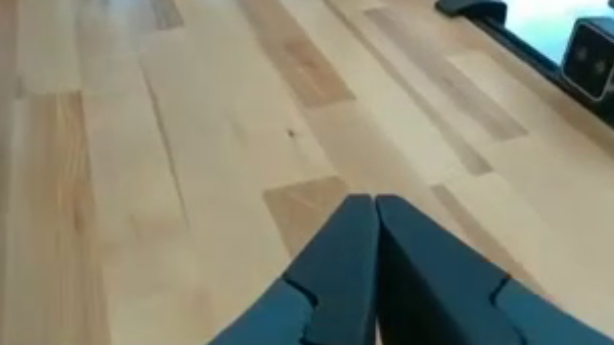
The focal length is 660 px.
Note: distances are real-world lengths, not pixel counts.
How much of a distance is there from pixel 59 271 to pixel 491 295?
0.952 feet

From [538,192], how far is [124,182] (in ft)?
0.78

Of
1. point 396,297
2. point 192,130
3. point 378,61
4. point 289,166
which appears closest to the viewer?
point 396,297

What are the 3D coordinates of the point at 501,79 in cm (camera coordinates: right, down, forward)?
(14.5, -6.9, 48.0)

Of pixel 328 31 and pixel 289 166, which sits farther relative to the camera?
pixel 328 31

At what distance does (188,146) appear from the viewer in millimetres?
409

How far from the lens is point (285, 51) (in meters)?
0.52

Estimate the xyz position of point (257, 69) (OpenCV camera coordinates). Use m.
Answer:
(-0.037, -0.078, 0.489)

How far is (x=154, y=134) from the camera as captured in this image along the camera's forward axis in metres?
0.42

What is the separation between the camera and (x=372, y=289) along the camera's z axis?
0.244 ft

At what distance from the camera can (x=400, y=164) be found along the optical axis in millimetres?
394

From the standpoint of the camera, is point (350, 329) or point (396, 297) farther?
point (396, 297)

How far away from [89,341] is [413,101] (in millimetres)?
265

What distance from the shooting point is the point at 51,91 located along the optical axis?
0.46m

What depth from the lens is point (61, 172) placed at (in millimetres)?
387

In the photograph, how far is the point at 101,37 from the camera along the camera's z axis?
532mm

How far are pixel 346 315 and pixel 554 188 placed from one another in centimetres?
34.0

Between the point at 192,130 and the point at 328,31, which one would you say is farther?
the point at 328,31

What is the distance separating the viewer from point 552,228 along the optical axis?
349 mm

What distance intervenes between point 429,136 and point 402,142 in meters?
0.02

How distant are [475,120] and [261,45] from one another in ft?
0.61

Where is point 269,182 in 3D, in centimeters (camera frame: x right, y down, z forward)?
(-2.1, 0.5, 37.9)

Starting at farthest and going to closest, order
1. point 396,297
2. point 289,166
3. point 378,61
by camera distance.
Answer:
point 378,61 → point 289,166 → point 396,297
